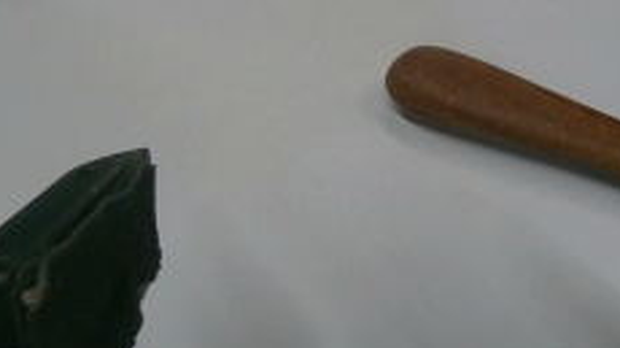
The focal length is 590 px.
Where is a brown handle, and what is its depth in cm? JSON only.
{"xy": [459, 93], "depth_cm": 18.9}
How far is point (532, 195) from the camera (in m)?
0.181
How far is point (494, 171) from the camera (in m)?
0.189
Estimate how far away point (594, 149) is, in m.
0.174
